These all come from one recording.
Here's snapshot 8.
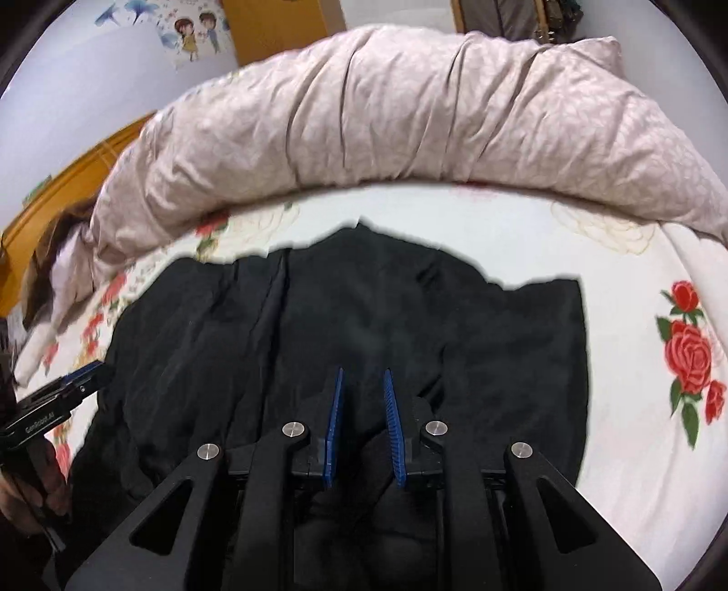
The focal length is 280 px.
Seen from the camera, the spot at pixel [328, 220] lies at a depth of 16.4 in.
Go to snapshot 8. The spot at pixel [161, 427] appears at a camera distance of 5.0 in.
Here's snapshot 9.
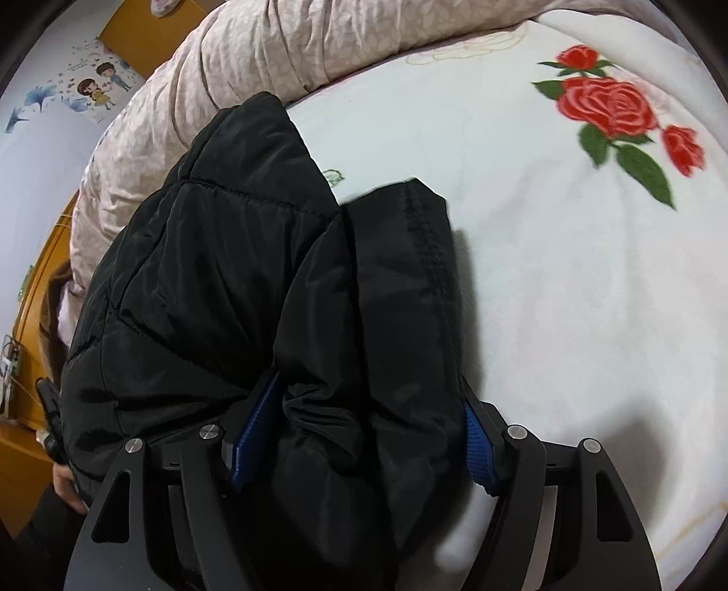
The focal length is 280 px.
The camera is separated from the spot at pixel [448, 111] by 7.0 in.
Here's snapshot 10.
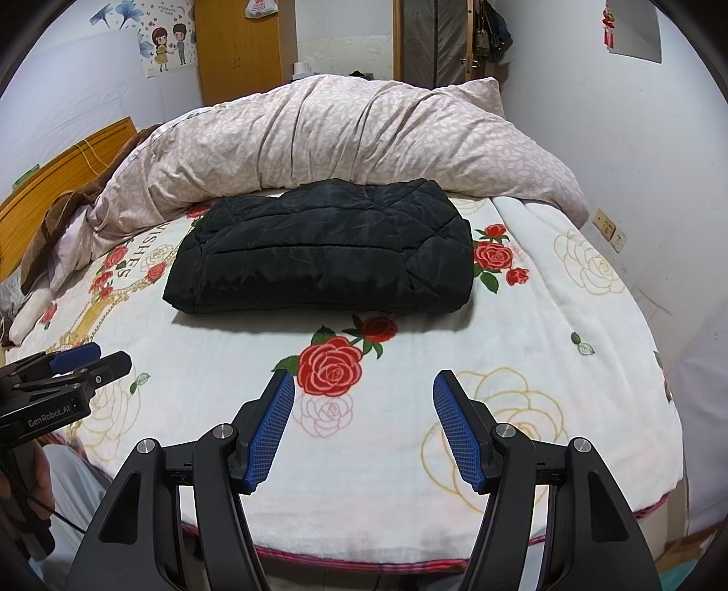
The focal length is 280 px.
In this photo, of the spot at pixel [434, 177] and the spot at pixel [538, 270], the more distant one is the spot at pixel [434, 177].
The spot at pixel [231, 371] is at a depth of 14.2 in.
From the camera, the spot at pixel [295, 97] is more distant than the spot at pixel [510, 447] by 23.5 in.
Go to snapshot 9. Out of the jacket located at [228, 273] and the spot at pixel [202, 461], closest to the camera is the spot at pixel [202, 461].
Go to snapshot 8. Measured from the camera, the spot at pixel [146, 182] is 18.0 in away.
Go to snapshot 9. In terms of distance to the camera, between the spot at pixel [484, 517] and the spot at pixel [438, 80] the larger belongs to the spot at pixel [438, 80].
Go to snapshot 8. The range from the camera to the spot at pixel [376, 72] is 13.7 in.
